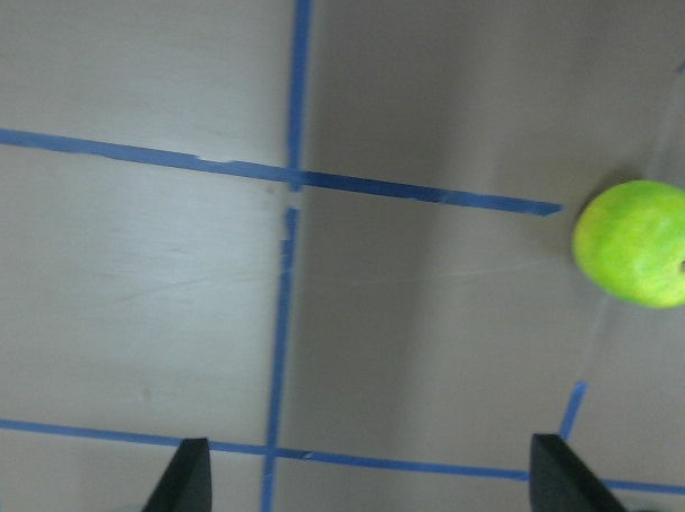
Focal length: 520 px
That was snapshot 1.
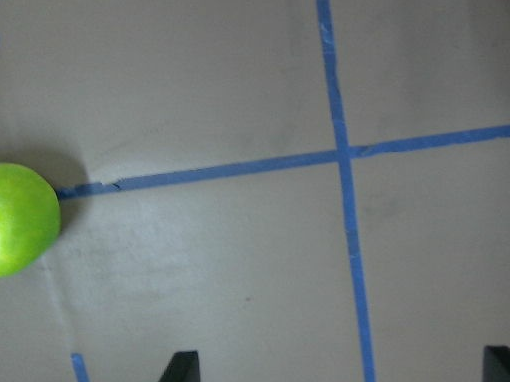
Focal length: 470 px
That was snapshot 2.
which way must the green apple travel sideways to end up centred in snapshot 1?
left
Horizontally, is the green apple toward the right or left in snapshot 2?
left
